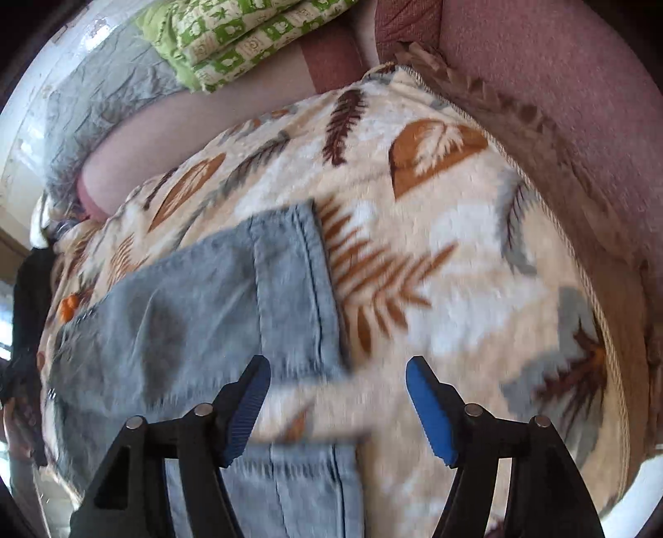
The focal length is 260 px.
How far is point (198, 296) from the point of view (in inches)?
8.90

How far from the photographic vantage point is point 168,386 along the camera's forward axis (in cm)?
19.7

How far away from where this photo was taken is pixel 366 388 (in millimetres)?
170

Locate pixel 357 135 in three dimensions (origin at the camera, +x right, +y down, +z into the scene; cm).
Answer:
(2.6, -19.3, 27.2)

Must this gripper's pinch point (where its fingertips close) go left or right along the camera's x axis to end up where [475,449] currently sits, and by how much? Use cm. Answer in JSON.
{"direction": "right", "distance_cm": 3.5}

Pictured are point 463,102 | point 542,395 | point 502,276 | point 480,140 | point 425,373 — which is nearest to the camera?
point 425,373

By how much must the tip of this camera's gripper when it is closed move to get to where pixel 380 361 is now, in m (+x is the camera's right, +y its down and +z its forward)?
(0.030, 0.013, 0.046)

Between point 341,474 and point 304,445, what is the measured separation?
35 millimetres

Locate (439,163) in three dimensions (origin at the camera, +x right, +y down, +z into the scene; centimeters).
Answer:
(10.7, -13.3, 22.4)

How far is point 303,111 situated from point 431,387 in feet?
1.383

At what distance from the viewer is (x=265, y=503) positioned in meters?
0.142

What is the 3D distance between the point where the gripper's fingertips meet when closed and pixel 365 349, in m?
0.056

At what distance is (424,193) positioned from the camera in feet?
0.713

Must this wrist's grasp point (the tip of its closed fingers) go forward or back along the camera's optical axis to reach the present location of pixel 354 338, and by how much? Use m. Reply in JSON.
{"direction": "forward", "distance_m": 0.057}

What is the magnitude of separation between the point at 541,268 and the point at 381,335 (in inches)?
5.81

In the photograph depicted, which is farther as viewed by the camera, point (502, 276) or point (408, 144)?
point (408, 144)

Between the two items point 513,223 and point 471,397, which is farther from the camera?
point 513,223

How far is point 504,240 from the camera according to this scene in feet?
0.588

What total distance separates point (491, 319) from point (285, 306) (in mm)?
159

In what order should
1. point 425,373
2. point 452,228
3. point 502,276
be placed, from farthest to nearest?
point 452,228 → point 502,276 → point 425,373

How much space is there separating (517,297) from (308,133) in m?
0.314

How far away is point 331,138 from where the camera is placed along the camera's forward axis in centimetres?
28.1

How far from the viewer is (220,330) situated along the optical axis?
0.206 meters

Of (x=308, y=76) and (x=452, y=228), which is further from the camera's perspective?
(x=308, y=76)

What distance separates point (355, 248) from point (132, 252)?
1.166ft

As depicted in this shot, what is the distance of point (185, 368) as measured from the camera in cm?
20.2

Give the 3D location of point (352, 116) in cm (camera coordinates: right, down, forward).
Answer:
(2.3, -24.5, 29.3)
